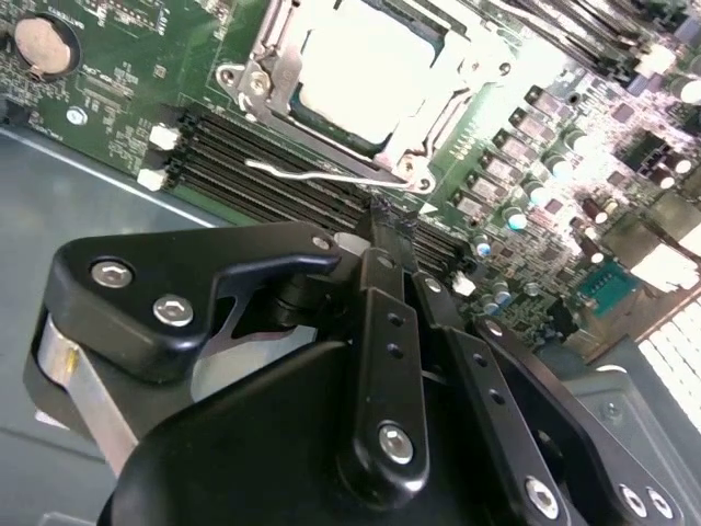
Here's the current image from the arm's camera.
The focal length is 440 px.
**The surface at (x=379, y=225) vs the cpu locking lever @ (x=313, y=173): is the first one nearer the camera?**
yes

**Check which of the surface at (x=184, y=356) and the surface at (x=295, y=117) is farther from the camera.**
The surface at (x=295, y=117) is more distant.

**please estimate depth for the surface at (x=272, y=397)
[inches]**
The camera is 2.7 inches from the surface at (x=272, y=397).

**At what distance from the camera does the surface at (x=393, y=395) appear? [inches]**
I'd say 2.8 inches.

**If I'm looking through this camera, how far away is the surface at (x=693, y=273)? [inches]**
Its depth is about 7.1 inches.

